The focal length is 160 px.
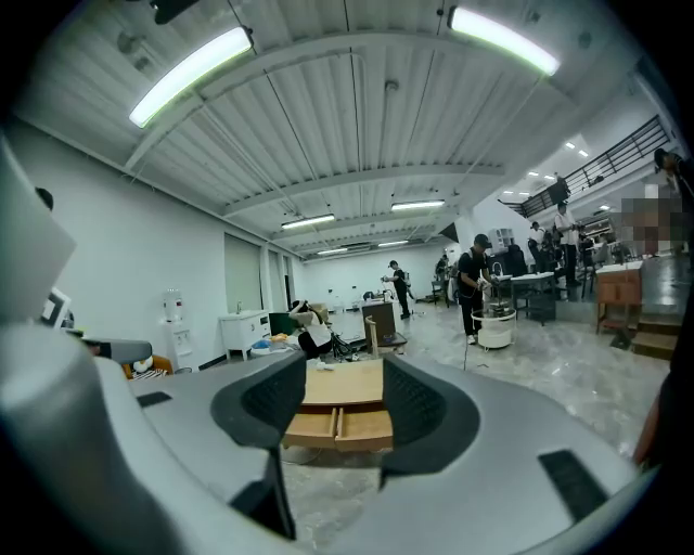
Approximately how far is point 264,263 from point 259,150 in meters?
3.379

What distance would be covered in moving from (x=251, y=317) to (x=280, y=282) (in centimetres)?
245.6

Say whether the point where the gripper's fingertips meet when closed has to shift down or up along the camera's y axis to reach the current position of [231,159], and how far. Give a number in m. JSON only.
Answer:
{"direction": "up", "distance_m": 1.580}

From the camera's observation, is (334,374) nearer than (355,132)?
Yes

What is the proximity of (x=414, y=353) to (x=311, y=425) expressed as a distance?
1.861 m

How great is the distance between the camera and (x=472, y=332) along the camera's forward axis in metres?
2.070

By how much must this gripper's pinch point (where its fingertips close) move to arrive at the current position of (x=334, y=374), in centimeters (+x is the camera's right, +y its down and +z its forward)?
(-6.9, 67.2, 97.1)

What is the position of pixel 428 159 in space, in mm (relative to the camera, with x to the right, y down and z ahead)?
(1363, -1862, 2183)

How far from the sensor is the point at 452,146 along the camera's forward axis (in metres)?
1.852

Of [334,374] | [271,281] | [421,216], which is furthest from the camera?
[271,281]

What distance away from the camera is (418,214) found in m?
4.094

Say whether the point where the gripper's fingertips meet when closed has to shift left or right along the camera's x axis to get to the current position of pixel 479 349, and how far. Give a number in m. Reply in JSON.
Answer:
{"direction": "right", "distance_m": 1.801}

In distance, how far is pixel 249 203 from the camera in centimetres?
259.0

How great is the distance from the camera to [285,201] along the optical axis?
118.10 inches

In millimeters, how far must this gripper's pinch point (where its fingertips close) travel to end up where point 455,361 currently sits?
2256

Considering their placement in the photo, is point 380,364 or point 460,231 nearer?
point 380,364

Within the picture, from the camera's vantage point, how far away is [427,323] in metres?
3.406

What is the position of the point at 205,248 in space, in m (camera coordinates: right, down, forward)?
(-2.537, -0.464, 2.444)

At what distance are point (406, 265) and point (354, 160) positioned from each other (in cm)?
382.7

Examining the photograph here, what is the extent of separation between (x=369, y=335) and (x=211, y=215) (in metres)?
3.662

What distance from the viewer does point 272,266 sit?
4940mm

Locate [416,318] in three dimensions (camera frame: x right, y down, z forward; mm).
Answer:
(1906, 1166, 4075)

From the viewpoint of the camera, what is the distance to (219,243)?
9.221ft

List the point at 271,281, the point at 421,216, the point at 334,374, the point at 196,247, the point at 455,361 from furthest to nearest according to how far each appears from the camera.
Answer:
the point at 271,281, the point at 421,216, the point at 196,247, the point at 455,361, the point at 334,374

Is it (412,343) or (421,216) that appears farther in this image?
(421,216)

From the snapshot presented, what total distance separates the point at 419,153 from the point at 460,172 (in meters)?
0.866

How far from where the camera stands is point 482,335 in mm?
1745
